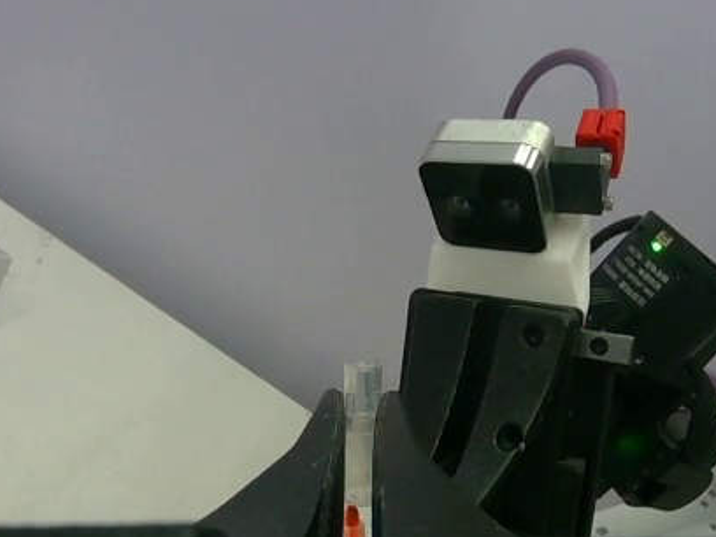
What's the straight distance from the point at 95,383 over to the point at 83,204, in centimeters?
approx. 26.5 cm

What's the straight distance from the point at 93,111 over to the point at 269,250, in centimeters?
approx. 23.5 cm

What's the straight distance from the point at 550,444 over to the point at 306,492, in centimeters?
approx. 14.3 cm

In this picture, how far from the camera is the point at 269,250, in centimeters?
approx. 74.0 cm

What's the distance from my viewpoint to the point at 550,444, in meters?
approx. 0.213 m

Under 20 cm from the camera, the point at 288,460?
yes

